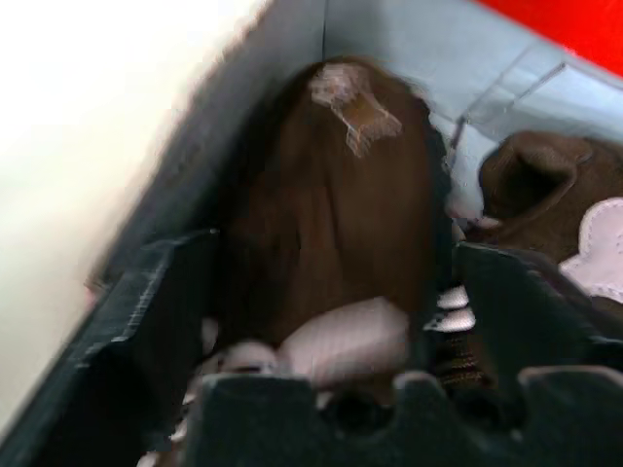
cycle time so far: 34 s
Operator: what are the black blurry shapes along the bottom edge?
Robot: They look like parts of the robot's own gripper.
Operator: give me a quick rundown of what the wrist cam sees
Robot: Dark gripper parts fill the bottom of the frame, over brown soft items with pink details that look like small shoes. They sit against grey-white walls like the inside of a bin, with a bright red strip at the top right. The image is fairly blurry.
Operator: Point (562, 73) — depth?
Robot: Roughly 140 millimetres from the viewpoint.
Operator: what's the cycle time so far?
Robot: The cycle time so far is 34 s.
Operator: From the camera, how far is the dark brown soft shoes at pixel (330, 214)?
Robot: Maybe 111 millimetres.
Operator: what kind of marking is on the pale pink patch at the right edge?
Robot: Stitching along its border
